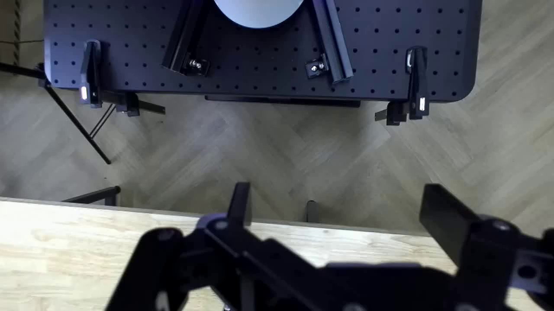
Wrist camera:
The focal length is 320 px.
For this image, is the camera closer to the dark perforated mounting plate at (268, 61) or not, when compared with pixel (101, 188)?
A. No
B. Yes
B. Yes
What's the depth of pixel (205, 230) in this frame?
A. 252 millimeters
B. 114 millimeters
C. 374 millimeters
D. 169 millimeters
B. 114 millimeters
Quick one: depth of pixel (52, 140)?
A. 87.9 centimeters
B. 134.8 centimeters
B. 134.8 centimeters
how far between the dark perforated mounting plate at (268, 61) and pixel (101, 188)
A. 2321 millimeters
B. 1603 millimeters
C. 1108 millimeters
C. 1108 millimeters
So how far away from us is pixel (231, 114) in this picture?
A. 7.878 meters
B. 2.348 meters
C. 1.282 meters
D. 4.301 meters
C. 1.282 meters
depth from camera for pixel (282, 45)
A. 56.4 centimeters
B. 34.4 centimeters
A. 56.4 centimeters
